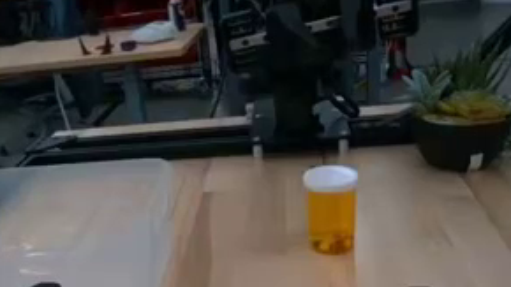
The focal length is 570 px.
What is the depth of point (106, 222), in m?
0.58
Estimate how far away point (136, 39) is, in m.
2.43
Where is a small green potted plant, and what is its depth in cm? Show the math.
Location: (473, 124)
Edges: (447, 61), (490, 163)
Span in pixels = √((490 - 447)² + (163 - 61)²) = 111 px
True span ≈ 12.1 cm
Distance = focal length × true span / span in pixels = 570 × 12.1 / 111 = 62.1 cm
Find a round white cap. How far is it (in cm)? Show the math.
Location: (332, 178)
Edges: (303, 179), (356, 179)
Span in pixels = 356 - 303 = 53 px
True span ≈ 4.3 cm
Distance = focal length × true span / span in pixels = 570 × 4.3 / 53 = 46.2 cm
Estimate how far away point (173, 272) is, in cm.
49.6
